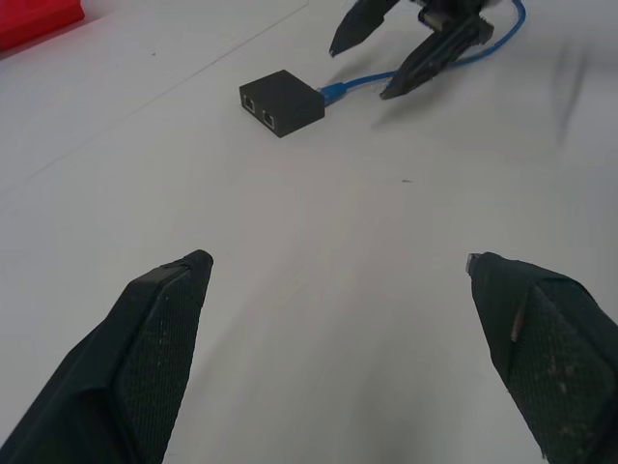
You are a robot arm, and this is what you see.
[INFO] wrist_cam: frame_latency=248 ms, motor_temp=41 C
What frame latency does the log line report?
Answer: The log line reports a frame latency of 248 ms.
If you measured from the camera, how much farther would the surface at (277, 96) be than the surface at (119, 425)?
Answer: about 0.236 m
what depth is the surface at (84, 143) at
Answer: about 0.291 m
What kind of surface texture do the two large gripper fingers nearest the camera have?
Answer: They have a fine, ribbed or grid-like texture.
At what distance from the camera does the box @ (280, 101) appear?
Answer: about 0.288 m
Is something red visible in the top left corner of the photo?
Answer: Yes, a red object.
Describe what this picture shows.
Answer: Dark gripper fingers frame a pale tabletop where a small black box with ports has a blue cable plugged into it, with another dark gripper close by and a red object in the corner.
